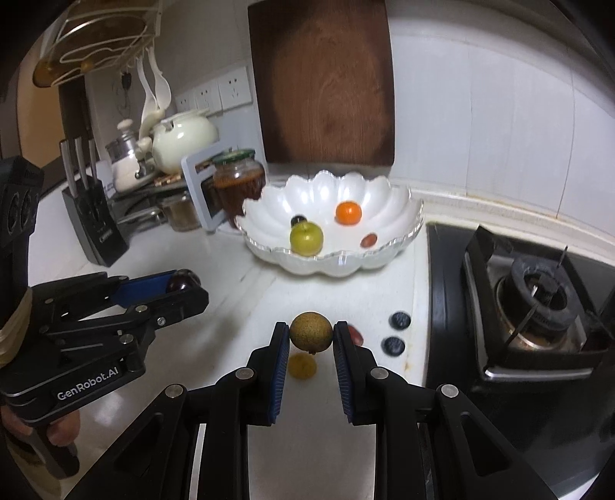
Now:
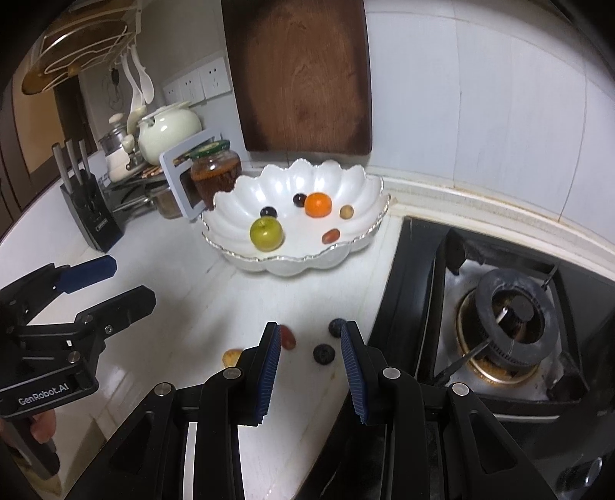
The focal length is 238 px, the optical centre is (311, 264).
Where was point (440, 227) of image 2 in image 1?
[462, 230]
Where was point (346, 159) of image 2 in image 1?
[369, 171]
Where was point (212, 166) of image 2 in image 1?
[237, 174]
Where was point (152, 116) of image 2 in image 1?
[171, 120]
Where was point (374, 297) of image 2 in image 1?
[421, 291]
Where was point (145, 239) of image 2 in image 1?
[157, 251]
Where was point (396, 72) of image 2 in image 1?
[416, 90]
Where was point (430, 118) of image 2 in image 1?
[445, 131]
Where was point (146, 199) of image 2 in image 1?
[154, 211]
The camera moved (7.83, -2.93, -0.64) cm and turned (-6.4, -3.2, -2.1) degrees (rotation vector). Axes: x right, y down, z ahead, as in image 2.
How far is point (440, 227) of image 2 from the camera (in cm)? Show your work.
Same point in image 1: (462, 230)
Lens distortion: too large to triangulate
Depth ≈ 34.3 cm
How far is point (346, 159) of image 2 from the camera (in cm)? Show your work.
Same point in image 1: (369, 171)
Lens distortion: too large to triangulate
Depth ≈ 41.6 cm
